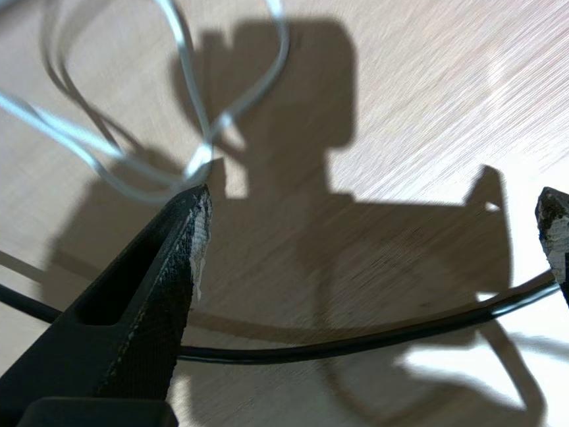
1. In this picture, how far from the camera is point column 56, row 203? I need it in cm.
Maybe 20.7 centimeters.
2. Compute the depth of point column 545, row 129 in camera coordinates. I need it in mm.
Roughly 146 millimeters.
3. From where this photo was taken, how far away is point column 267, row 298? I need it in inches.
About 7.0 inches from the camera.
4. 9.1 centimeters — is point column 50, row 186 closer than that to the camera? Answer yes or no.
no
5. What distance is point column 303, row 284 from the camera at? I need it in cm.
17.5 centimeters.
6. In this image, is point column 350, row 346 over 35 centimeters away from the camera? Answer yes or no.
no
